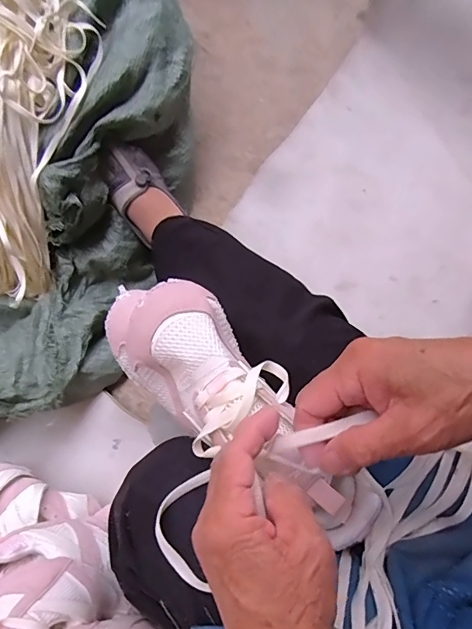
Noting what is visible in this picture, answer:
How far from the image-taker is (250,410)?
1.005ft

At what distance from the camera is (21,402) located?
22.51 inches

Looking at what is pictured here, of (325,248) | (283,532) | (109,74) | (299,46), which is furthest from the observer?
(299,46)

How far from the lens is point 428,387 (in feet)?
0.698

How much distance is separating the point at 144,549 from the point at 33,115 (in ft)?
1.729

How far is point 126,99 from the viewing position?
2.106 ft

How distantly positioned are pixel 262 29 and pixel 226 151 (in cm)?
25.5

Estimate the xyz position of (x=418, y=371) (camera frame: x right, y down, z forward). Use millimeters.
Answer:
(87, 29, 215)

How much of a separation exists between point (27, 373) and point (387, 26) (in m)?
0.842

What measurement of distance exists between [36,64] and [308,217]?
17.48 inches

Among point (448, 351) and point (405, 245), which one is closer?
point (448, 351)

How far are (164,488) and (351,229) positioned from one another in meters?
0.614

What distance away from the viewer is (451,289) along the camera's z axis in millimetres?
770

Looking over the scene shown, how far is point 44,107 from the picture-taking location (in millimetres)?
590

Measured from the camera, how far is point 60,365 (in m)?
0.607

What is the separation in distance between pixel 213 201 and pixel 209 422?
1.879ft

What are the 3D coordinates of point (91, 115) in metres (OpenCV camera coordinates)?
(-0.187, -0.247, 0.613)

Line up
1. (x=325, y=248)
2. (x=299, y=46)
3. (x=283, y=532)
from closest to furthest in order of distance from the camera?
(x=283, y=532), (x=325, y=248), (x=299, y=46)

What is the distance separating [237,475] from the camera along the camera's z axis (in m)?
0.218

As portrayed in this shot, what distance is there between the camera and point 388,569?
331 millimetres

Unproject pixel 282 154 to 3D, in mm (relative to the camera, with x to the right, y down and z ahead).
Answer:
(80, -271, 847)

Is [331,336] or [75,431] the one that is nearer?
[331,336]

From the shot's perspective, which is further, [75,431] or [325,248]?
[325,248]
